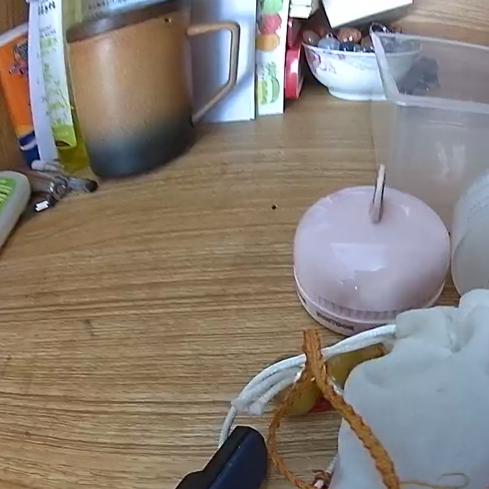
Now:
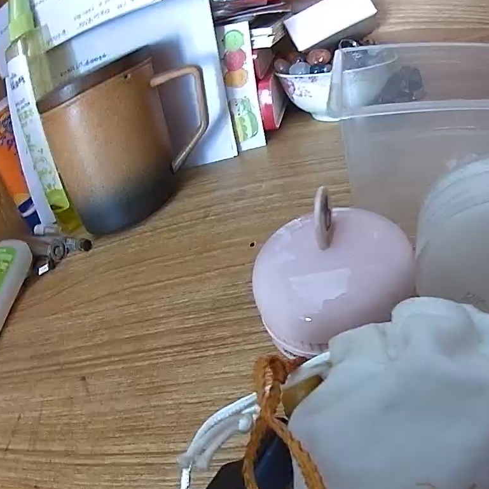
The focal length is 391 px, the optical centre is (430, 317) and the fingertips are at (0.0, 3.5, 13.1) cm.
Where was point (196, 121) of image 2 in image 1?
[223, 77]
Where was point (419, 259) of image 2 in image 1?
[459, 244]
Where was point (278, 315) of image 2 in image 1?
[315, 278]
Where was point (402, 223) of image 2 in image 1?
[437, 209]
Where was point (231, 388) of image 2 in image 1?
[255, 343]
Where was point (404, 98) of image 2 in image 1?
[422, 90]
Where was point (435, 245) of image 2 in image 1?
[475, 232]
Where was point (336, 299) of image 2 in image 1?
[375, 272]
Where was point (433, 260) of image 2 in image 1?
[470, 246]
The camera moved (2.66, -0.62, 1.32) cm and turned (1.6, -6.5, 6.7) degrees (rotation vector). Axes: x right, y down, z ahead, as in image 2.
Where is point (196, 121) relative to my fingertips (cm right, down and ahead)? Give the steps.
Same point in image 1: (223, 77)
Lens distortion: large, but it mostly cancels out here
Without the rotation = (223, 77) rotated by (-1.6, 6.5, -6.7) degrees = (256, 125)
Parallax in x = 256 − 196 = 60 px
Pixels from centre = 256 − 430 = -174 px
Depth = (focal length × move right − pixels from centre × move ahead) ÷ parallax = (391 × 2.66 − (-174) × 1.32) ÷ 60 = (1040.06 − (-229.68)) ÷ 60 = 1269.74 ÷ 60 = 21.2 cm
Right of the camera ≈ -16.4 cm
Down from the camera ≈ -13.8 cm
From the fingertips = (right, down, depth) − fingertips = (-16.4, -13.8, 21.2) − (0.0, 3.5, 13.1) = (-16.4, -17.3, 8.1) cm
Would the fingertips close on that exact spot? no
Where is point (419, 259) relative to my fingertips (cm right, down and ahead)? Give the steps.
Same point in image 1: (459, 244)
Lens distortion: small
Without the rotation = (459, 244) rotated by (-1.6, 6.5, -6.7) degrees = (496, 249)
Parallax in x = 496 − 419 = 77 px
Pixels from centre = 496 − 430 = 66 px
Depth = (focal length × move right − pixels from centre × move ahead) ÷ parallax = (391 × 2.66 − 66 × 1.32) ÷ 77 = (1040.06 − 87.12) ÷ 77 = 952.94 ÷ 77 = 12.4 cm
Right of the camera = (x − centre x) × depth ÷ focal length = (419 − 430) × 12.4 ÷ 391 = -0.3 cm
Down from the camera = (y − centre y) × depth ÷ focal length = (259 − 317) × 12.4 ÷ 391 = -1.8 cm
From the fingertips = (right, down, depth) − fingertips = (-0.3, -1.8, 12.4) − (0.0, 3.5, 13.1) = (-0.3, -5.3, -0.7) cm
Would the fingertips close on that exact spot? no
